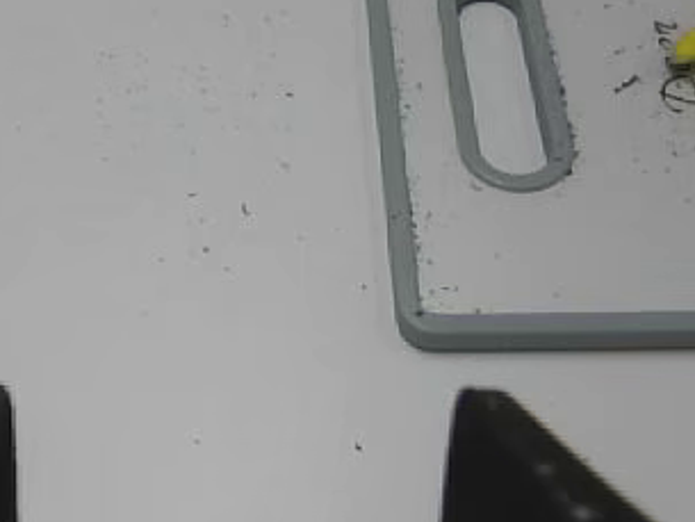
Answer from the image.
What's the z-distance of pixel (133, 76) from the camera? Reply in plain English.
Pixel (133, 76) sits 43.4 cm from the camera.
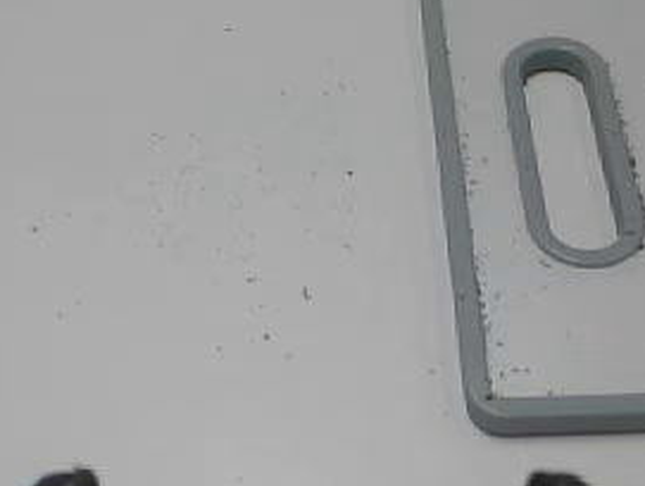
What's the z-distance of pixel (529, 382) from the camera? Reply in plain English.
Pixel (529, 382) sits 37.2 cm from the camera.
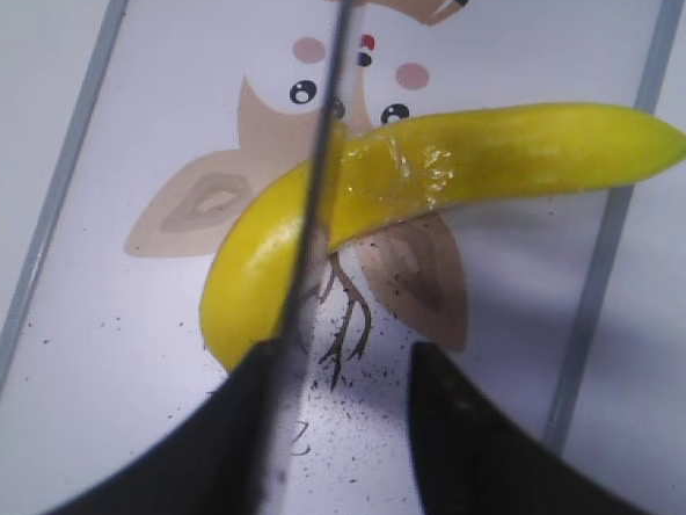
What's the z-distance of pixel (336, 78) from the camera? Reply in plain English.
Pixel (336, 78) sits 22.4 cm from the camera.
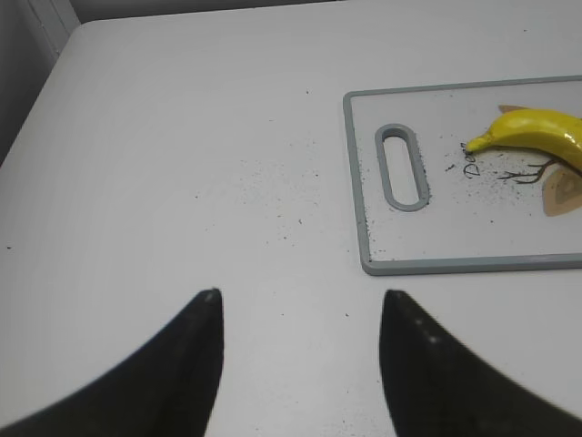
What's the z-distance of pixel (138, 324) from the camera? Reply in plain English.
Pixel (138, 324) sits 35.6 cm from the camera.
